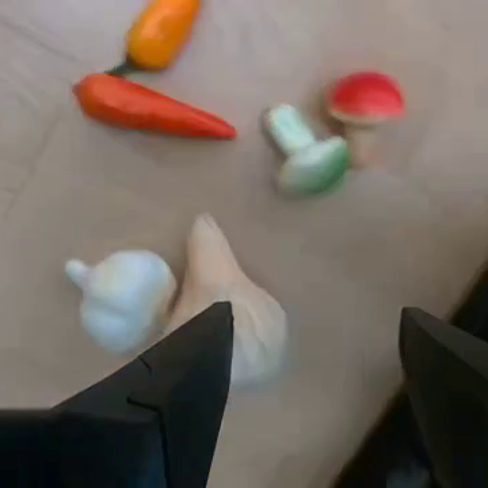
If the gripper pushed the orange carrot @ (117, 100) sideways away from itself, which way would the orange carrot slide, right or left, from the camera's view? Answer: left
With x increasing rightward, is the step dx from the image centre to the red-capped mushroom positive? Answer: yes
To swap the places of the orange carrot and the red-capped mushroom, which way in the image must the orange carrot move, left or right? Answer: right
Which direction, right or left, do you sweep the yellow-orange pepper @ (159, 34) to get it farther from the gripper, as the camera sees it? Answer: left
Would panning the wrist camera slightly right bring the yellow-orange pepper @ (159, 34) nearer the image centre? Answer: no
